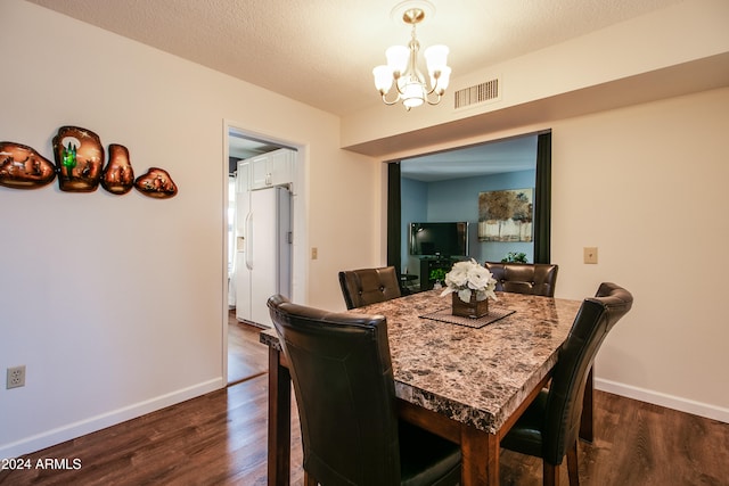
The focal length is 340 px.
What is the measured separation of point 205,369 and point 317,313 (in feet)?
7.04

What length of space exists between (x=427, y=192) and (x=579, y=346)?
6.47 metres

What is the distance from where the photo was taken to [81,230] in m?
2.00

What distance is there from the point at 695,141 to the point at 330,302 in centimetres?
312

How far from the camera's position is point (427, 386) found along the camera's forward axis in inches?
34.5

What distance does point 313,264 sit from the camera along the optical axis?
3354 mm

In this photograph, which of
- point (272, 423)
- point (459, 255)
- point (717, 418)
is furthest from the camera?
point (459, 255)

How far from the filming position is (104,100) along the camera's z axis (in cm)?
208

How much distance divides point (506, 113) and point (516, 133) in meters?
0.41

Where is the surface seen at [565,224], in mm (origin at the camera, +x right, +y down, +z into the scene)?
(1612, -146, 2717)

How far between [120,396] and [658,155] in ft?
12.8

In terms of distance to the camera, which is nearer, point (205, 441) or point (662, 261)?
point (205, 441)

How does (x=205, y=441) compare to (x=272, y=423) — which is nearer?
(x=272, y=423)

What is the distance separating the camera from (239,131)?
109 inches

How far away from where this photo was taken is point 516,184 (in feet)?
19.7

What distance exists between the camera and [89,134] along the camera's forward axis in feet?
6.53

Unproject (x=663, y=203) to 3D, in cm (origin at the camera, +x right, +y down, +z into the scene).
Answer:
(205, -27, 232)

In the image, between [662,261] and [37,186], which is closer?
[37,186]

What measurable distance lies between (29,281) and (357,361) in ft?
6.83

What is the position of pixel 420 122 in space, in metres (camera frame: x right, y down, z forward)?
(0.49, -1.05, 2.94)

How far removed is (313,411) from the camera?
1021 millimetres

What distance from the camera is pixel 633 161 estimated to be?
95.5 inches

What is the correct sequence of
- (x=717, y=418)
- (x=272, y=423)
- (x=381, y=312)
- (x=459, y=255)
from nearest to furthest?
(x=272, y=423), (x=381, y=312), (x=717, y=418), (x=459, y=255)
